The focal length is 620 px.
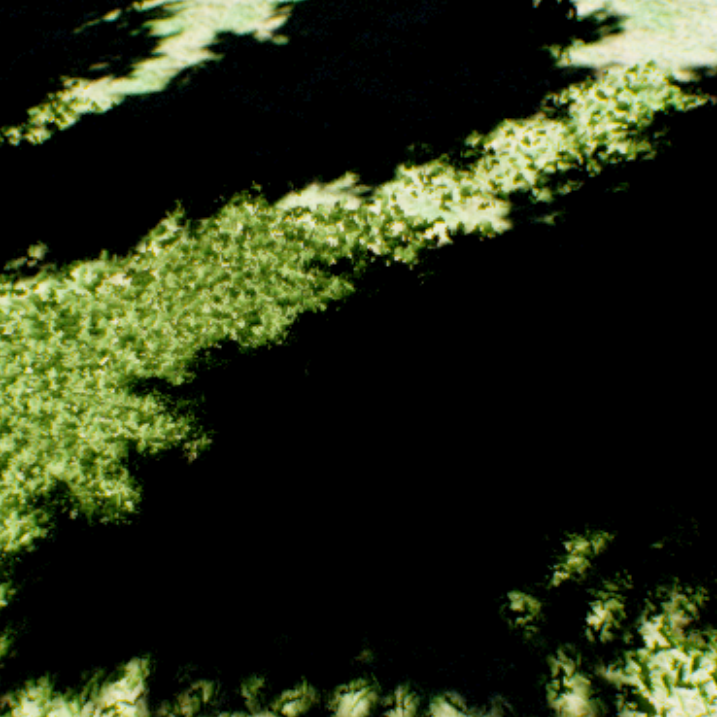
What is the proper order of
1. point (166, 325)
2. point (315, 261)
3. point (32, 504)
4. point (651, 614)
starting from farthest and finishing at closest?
point (315, 261) > point (166, 325) > point (32, 504) > point (651, 614)

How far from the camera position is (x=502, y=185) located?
5.80 metres

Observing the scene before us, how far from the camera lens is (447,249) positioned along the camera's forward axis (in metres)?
5.05

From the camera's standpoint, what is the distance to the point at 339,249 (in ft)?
16.8

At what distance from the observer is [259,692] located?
3.02 metres

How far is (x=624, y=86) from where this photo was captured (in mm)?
6573

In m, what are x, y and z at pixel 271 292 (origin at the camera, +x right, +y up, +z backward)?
(-0.70, 0.50, -4.87)

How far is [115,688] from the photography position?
296 cm

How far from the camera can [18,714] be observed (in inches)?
114

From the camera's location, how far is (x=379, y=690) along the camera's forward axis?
3.02 metres

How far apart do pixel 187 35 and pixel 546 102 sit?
457 centimetres

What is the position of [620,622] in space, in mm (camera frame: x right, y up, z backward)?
(1317, -1352, -3181)

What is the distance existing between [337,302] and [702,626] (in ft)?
9.73

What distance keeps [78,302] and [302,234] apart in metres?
1.92

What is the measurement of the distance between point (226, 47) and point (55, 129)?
2330mm

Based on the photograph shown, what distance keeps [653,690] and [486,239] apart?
3.47m

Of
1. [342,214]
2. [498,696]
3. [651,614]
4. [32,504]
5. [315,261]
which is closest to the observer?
[498,696]

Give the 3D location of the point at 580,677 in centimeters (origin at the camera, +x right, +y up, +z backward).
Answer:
(105, -153, -296)

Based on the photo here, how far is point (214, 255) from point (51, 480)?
228 cm

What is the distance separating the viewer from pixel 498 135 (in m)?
6.35

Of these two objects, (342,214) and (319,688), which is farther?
(342,214)

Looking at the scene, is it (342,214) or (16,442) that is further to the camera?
(342,214)

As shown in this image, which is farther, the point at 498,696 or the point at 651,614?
the point at 651,614
